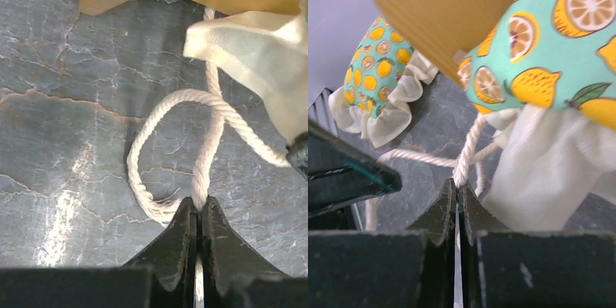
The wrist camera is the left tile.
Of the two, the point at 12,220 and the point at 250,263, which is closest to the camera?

point at 250,263

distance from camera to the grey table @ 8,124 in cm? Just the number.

19.8

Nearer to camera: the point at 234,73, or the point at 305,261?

point at 234,73

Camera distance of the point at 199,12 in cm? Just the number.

23.8

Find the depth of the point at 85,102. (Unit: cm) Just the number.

21.4

